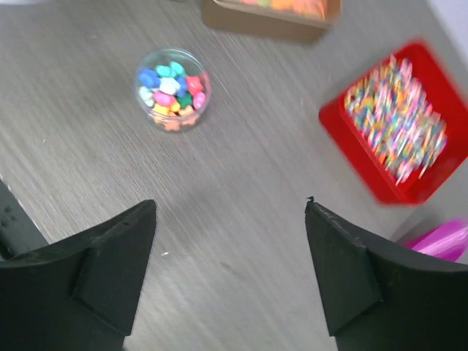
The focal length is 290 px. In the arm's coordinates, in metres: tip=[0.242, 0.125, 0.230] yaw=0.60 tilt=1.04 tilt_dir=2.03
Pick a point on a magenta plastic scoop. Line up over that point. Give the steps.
Magenta plastic scoop: pixel (444, 243)
Spot straight below the gripper: (191, 215)
Error right in the image ≈ 0.347 m
Error up in the image ≈ -0.036 m
Image right, in the arm's axes = (cos(yaw), sin(yaw)) = (cos(0.60), sin(0.60)) = (0.825, 0.565)
Image up, in the arm's axes = (-sin(yaw), cos(yaw)) = (-0.565, 0.825)
Move = error right × image right + error up × image up = 0.347 × (0.825, 0.565) + (-0.036) × (-0.565, 0.825) = (0.307, 0.166) m
Target = tip + move = (0.242, 0.125) + (0.307, 0.166) = (0.549, 0.291) m
Length of the move = √(0.307² + 0.166²) = 0.349 m
Lined up to begin with (within 0.02 m)? 0.349 ≥ 0.02, so no
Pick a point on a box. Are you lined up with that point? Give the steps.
Box: pixel (231, 16)
Spot straight below the gripper: (191, 215)
Error right in the image ≈ 0.039 m
Error up in the image ≈ 0.253 m
Image right, in the arm's axes = (cos(yaw), sin(yaw)) = (cos(0.60), sin(0.60)) = (0.825, 0.565)
Image up, in the arm's axes = (-sin(yaw), cos(yaw)) = (-0.565, 0.825)
Move = error right × image right + error up × image up = 0.039 × (0.825, 0.565) + 0.253 × (-0.565, 0.825) = (-0.111, 0.231) m
Target = tip + move = (0.242, 0.125) + (-0.111, 0.231) = (0.131, 0.356) m
Length of the move = √((-0.111)² + 0.231²) = 0.256 m
Lined up (within 0.02 m)? 0.256 ≥ 0.02, so no
